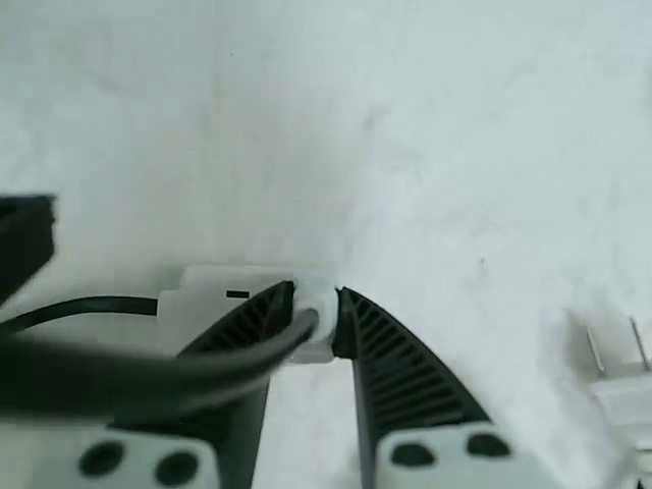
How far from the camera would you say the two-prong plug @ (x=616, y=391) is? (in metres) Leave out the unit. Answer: 0.142
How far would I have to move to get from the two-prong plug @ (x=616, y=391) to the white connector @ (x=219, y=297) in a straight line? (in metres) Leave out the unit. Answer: 0.126
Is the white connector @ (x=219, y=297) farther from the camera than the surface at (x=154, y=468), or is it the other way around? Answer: white connector @ (x=219, y=297)
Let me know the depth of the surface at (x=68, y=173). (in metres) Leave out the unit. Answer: 0.143
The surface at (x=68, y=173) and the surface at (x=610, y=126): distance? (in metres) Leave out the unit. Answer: 0.170
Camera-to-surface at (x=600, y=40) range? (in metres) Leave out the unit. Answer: 0.144
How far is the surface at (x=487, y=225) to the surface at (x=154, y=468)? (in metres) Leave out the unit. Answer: 0.114
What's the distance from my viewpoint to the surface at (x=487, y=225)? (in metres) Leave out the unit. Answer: 0.145
